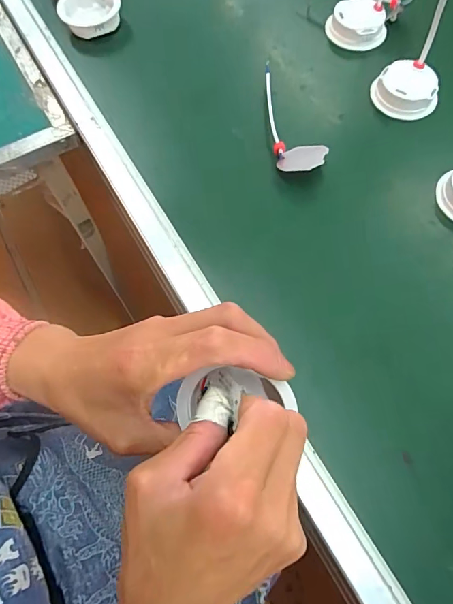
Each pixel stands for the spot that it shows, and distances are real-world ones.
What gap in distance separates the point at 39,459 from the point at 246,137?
0.368 meters

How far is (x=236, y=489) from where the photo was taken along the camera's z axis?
0.183 m

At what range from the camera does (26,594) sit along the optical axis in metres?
0.263

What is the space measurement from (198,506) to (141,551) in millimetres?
39

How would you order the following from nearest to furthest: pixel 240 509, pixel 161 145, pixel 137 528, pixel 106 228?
pixel 240 509
pixel 137 528
pixel 161 145
pixel 106 228

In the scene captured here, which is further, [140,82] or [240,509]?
[140,82]

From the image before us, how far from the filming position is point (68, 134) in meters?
0.485

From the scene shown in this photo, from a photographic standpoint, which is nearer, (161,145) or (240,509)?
(240,509)

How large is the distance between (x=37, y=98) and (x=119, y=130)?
0.362ft

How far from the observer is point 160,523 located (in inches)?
7.74

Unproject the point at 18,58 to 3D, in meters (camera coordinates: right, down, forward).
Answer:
(-0.246, -0.290, 0.530)

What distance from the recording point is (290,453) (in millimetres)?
209

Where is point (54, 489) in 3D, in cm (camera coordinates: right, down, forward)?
(-13.9, 15.2, 35.8)

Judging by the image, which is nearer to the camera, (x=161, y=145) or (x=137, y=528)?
(x=137, y=528)

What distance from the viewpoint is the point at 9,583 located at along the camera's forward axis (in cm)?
25.9

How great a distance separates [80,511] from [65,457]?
0.188 ft

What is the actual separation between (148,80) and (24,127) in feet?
0.481

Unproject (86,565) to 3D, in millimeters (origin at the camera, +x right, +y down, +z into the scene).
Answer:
(-106, 202, 336)

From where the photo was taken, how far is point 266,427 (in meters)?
0.201

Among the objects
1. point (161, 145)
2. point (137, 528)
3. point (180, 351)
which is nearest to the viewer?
point (137, 528)

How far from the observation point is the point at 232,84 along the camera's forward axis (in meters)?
0.488

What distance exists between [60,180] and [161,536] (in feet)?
1.555

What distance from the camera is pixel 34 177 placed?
521 millimetres
